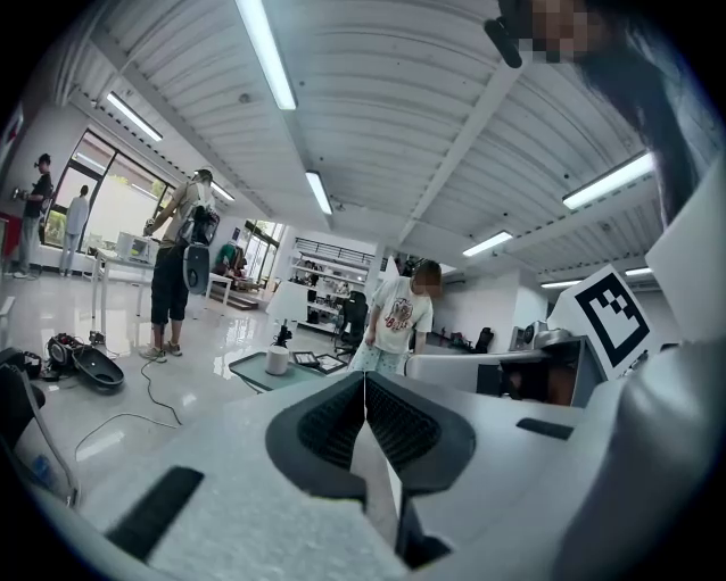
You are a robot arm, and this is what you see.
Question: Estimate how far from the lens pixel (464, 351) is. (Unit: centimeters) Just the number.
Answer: 455.3

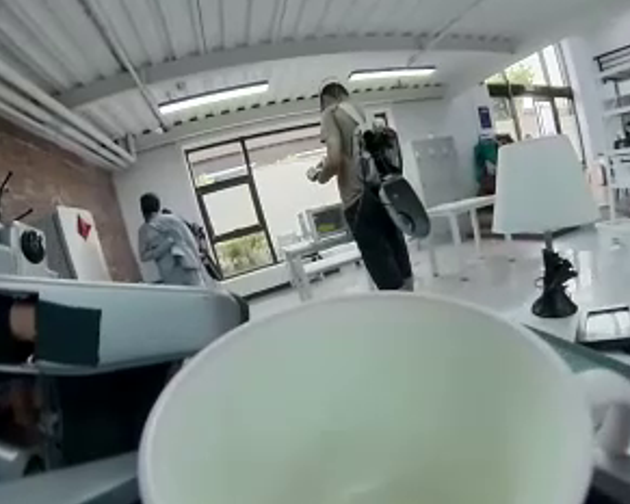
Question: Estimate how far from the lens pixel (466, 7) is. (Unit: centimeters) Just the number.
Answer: 281.8

